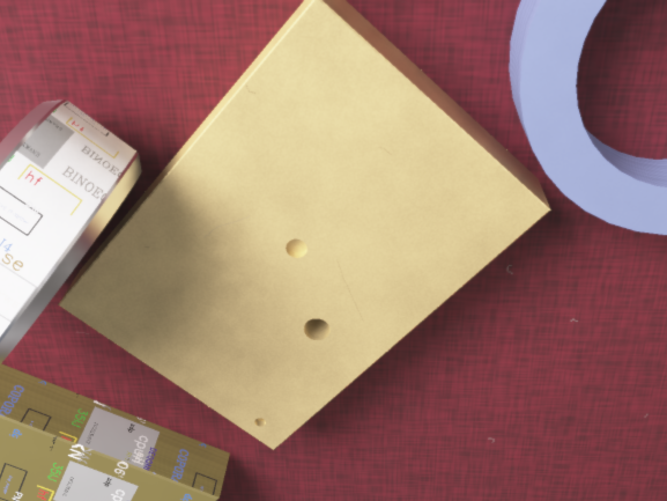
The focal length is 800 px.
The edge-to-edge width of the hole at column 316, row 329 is 9 mm.
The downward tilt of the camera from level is 61 deg.
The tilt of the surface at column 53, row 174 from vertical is 26 deg.
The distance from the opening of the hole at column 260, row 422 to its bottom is 3 mm.
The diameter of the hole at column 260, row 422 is 4 mm.
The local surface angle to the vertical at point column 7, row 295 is 76 deg.
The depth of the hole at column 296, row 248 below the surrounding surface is 3 mm.
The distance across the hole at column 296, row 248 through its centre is 7 mm.
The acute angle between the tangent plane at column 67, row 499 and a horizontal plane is 0 deg.
